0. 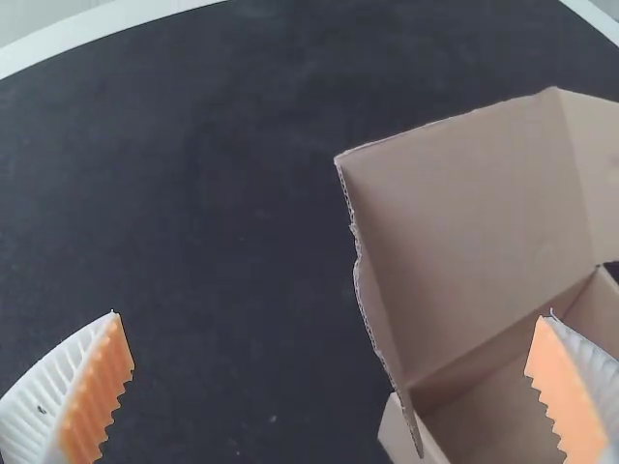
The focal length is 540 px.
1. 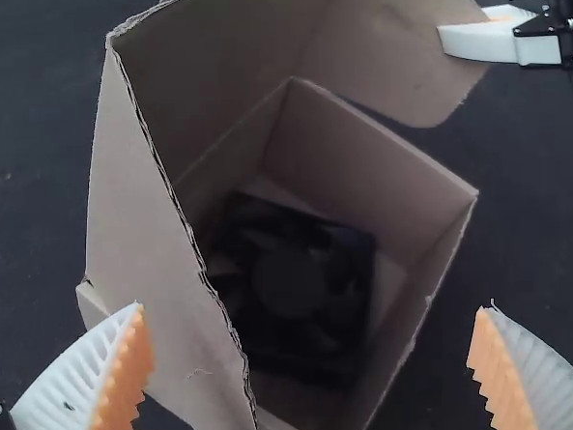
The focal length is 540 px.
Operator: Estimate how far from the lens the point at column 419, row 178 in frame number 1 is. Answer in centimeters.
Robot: Looks like 28.9 cm.
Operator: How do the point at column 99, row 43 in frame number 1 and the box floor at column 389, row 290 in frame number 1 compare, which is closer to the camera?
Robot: Should be the box floor at column 389, row 290 in frame number 1.
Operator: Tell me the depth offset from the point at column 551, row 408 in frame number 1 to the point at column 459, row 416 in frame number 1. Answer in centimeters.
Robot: The point at column 459, row 416 in frame number 1 is 20.0 cm farther back.
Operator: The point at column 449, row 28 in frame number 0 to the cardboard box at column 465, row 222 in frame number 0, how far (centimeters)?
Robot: It's about 52.8 cm.
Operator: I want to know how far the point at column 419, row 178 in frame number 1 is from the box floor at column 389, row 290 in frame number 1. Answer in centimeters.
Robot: About 8.4 cm.
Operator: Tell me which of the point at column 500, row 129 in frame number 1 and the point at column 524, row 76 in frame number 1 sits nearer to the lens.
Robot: The closer one is the point at column 500, row 129 in frame number 1.
